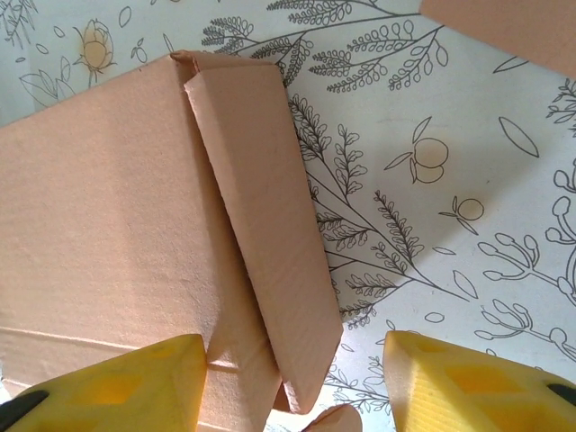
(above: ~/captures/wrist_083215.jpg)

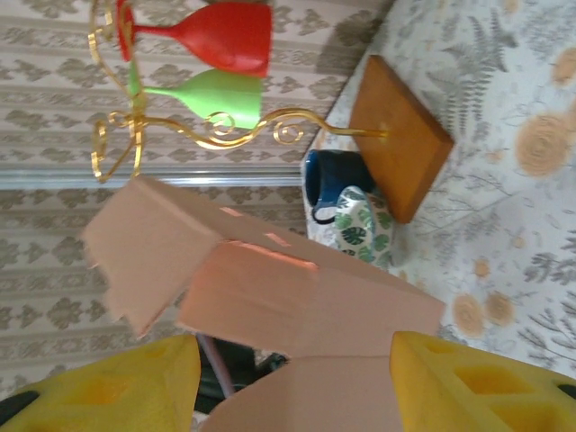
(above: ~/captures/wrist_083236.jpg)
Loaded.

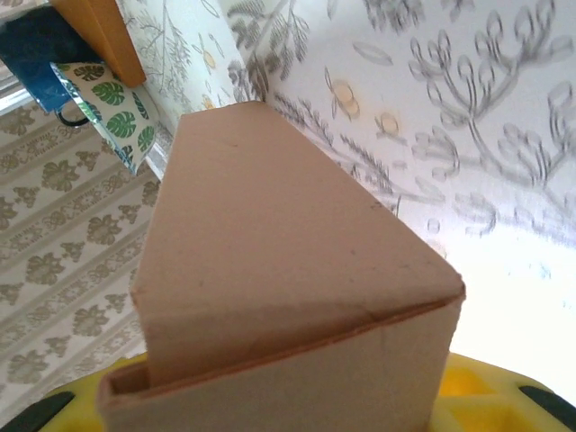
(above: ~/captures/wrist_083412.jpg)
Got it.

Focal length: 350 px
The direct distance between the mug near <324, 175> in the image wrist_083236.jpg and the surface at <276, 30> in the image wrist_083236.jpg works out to 22.1 centimeters.
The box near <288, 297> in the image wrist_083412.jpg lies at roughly 4.9 centimeters from the camera.
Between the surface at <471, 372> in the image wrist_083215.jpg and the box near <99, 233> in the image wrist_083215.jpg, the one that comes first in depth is the surface at <471, 372> in the image wrist_083215.jpg.
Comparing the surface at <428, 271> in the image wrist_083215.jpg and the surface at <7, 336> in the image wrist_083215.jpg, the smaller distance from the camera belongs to the surface at <428, 271> in the image wrist_083215.jpg.
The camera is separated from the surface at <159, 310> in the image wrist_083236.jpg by 10.5 centimeters.
